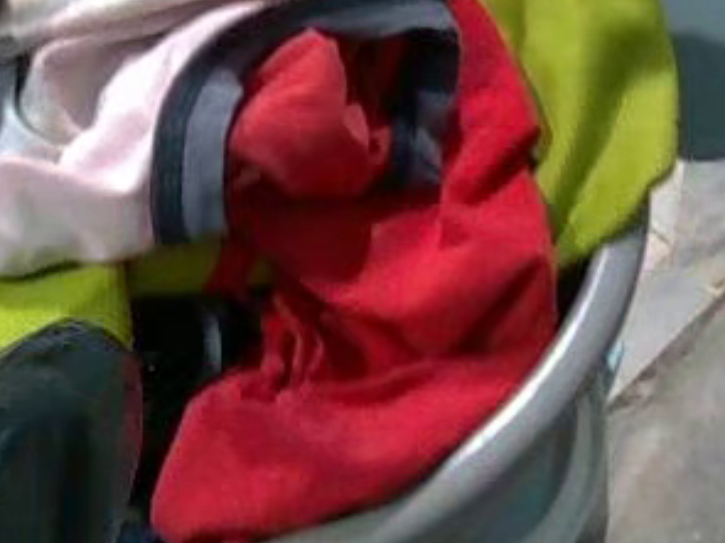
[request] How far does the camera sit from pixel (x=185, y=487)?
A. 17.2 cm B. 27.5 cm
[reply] B.
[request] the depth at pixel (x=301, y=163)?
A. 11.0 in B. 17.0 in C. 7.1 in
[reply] A.
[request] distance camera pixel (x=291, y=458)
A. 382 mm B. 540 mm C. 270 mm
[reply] C.
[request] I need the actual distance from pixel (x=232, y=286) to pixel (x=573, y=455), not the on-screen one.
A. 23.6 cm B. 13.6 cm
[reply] B.
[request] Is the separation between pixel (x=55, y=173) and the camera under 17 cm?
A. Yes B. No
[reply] B.
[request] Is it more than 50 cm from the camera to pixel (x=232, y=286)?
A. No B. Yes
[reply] A.
